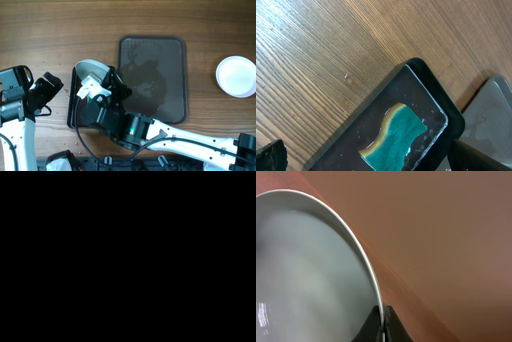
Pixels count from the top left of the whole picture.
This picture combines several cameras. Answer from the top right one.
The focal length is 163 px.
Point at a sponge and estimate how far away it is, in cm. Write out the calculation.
Location: (396, 138)
Opposite edges: (374, 169), (413, 112)
Apparent size = sqrt((413 - 374)^2 + (169 - 112)^2) = 69 px
Actual size: about 11.3 cm
Depth = focal length * actual size / apparent size = 163 * 11.3 / 69 = 26.7 cm
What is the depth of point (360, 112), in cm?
27.1
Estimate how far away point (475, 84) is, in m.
0.37
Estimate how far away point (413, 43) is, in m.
0.30
